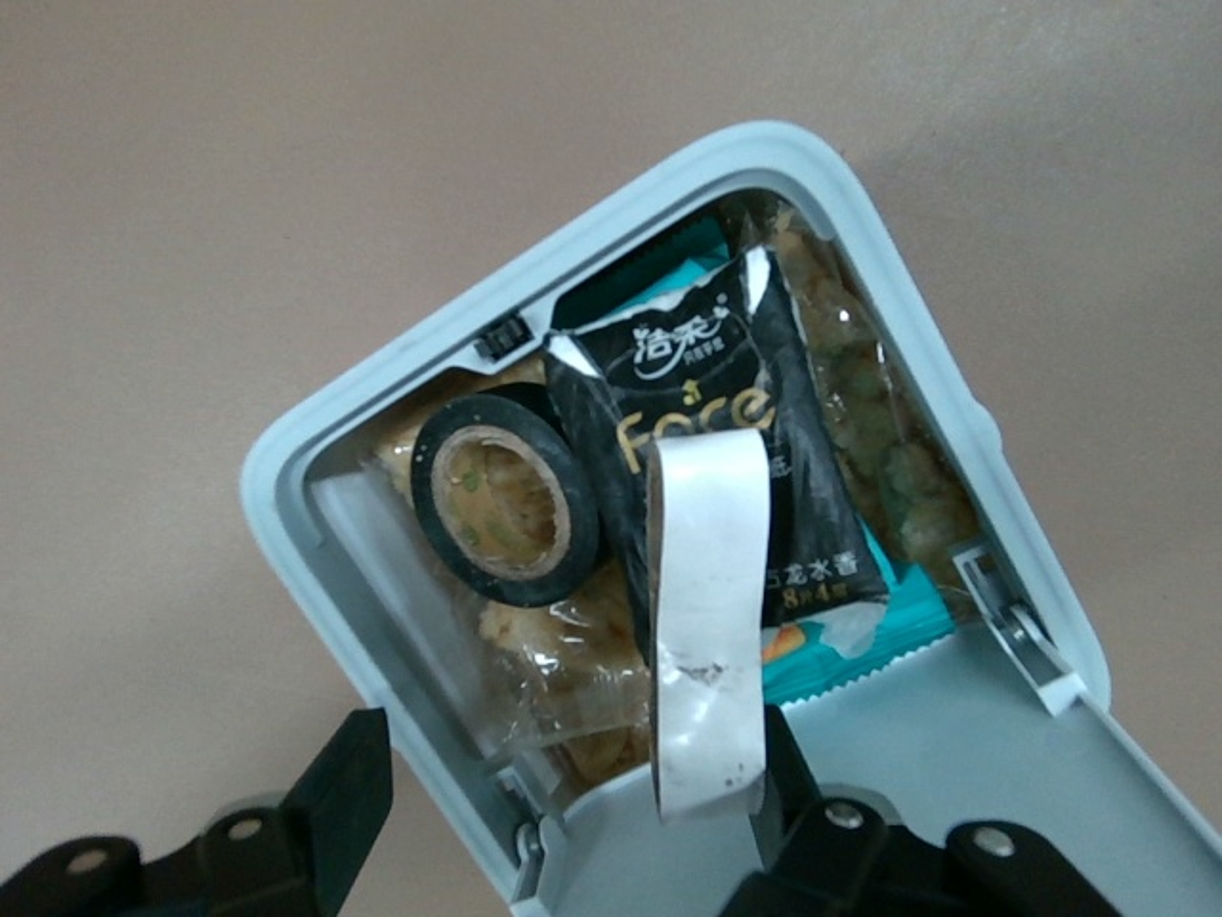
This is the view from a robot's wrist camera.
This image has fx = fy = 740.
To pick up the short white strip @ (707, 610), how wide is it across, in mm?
19mm
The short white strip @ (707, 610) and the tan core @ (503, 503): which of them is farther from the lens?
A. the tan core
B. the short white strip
A
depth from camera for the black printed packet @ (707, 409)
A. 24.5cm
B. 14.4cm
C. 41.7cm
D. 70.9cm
B
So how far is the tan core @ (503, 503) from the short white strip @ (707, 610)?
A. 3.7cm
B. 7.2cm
B
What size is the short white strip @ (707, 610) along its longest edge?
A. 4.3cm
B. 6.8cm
B
